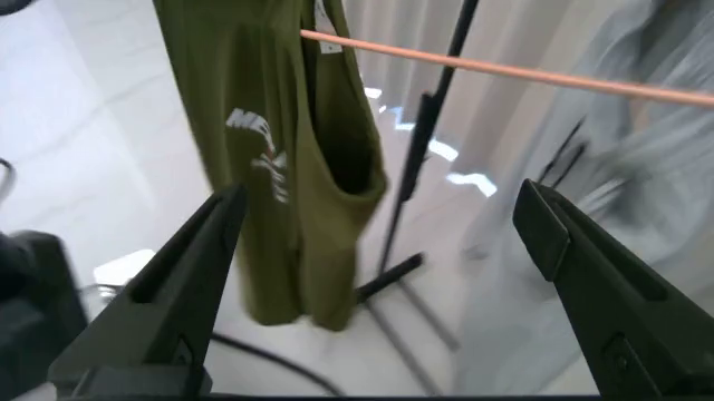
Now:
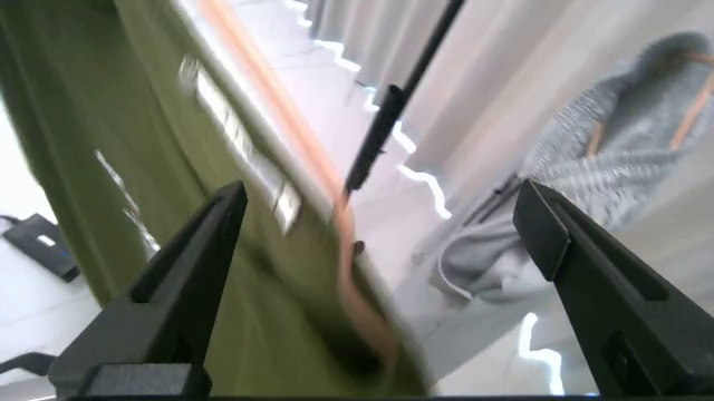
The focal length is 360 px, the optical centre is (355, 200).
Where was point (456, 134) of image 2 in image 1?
[494, 131]
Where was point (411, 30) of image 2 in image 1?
[427, 45]
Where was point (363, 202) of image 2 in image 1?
[415, 216]
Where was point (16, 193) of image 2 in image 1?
[110, 264]
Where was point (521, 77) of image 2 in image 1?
[547, 61]
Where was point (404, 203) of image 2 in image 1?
[456, 210]
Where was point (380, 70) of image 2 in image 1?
[406, 89]
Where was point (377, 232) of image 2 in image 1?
[436, 242]
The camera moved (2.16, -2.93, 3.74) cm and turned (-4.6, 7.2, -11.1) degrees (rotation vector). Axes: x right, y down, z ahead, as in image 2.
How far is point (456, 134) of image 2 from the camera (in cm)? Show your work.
Same point in image 1: (494, 131)
Lens distortion: small
Corrected for the turn = (494, 131) rotated by (4.6, -7.2, 11.1) degrees = (459, 127)
Shift in y = 127 - 134 = -7 px, too small to triangulate
Estimated depth ≈ 136.7 cm
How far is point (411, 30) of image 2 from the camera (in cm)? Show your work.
Same point in image 1: (427, 45)
Lens distortion: small
Corrected for the turn = (427, 45) rotated by (4.6, -7.2, 11.1) degrees = (414, 26)
Shift in y = 26 - 30 = -4 px, too small to triangulate
Estimated depth ≈ 139.8 cm
